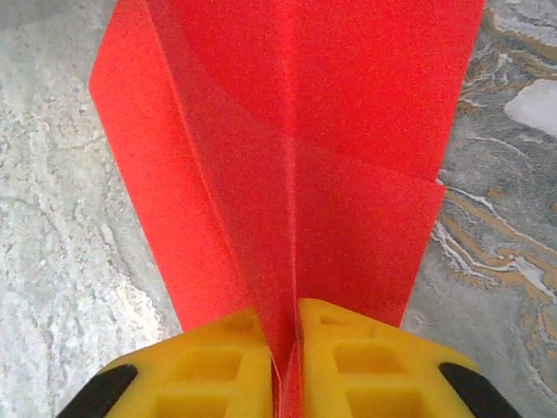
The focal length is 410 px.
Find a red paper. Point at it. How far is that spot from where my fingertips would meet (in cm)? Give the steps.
Where the fingertips would meet: pixel (288, 321), depth ≈ 9.3 cm
Red paper: pixel (311, 35), depth ≈ 10.2 cm
Forward = object depth − fingertip depth = 10.2 − 9.3 = 0.9 cm
Right of the fingertips ≈ 0.6 cm
Down from the fingertips ≈ -6.8 cm
Straight-line distance = √(forward² + right² + down²) = √(0.9² + 0.6² + (-6.8)²) = 6.9 cm
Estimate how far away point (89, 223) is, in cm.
11.1
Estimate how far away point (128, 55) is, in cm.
11.5
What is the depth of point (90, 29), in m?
0.12
